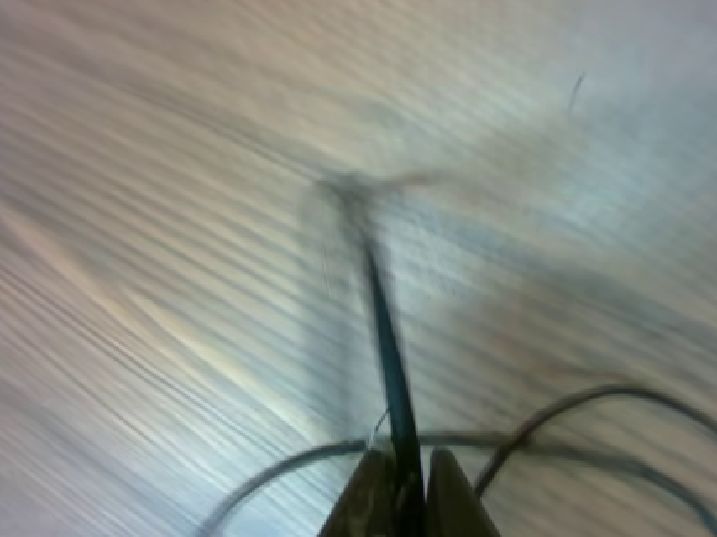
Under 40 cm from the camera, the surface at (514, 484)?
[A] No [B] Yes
B
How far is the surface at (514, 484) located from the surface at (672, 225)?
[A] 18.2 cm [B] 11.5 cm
B
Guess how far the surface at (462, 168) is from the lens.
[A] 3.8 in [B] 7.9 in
B
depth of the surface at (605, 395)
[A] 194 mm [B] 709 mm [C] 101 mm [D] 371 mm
A
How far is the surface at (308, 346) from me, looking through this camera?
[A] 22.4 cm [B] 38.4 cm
A
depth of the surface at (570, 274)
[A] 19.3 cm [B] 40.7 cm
A
